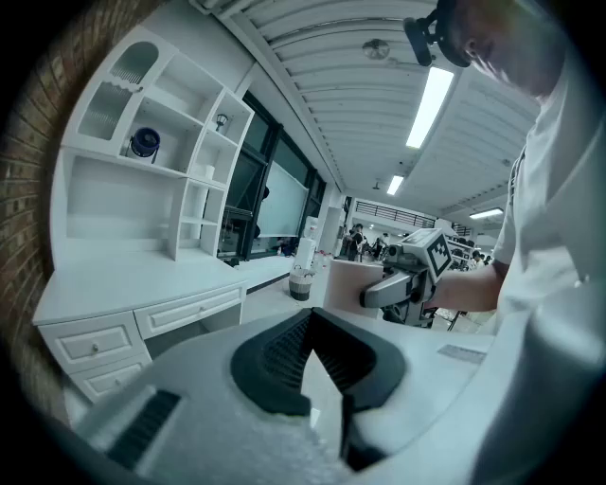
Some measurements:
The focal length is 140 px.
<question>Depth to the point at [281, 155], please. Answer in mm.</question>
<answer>Roughly 2328 mm</answer>
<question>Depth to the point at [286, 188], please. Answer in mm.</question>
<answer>Roughly 2661 mm</answer>
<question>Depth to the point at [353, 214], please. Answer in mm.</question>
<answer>Roughly 4620 mm</answer>
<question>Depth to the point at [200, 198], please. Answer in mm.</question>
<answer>Roughly 986 mm</answer>
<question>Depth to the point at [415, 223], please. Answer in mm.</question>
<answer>Roughly 4022 mm</answer>
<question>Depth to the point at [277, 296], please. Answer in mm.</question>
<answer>Roughly 2067 mm</answer>
